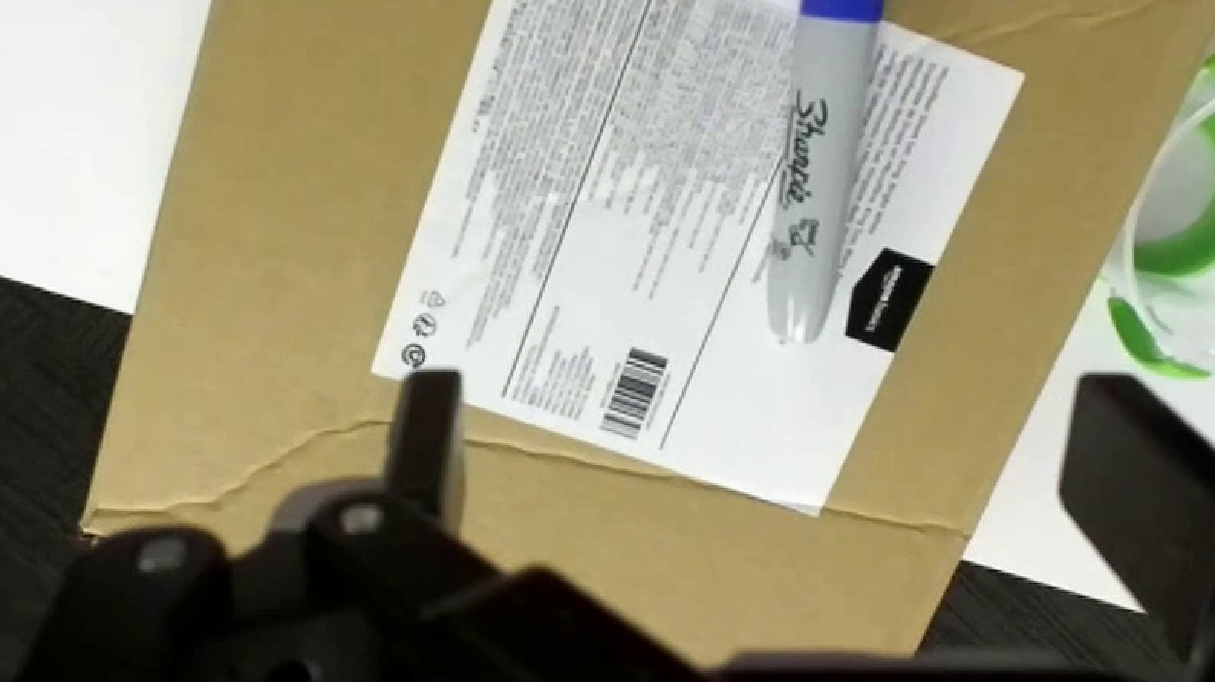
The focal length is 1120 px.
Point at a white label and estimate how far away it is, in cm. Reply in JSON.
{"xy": [628, 201], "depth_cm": 30.6}
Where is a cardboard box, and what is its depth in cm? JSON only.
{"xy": [259, 230], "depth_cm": 30.5}
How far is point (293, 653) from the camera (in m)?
0.113
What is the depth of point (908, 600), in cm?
34.1
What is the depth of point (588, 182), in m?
0.304
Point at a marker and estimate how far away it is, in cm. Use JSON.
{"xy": [834, 92], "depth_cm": 28.0}
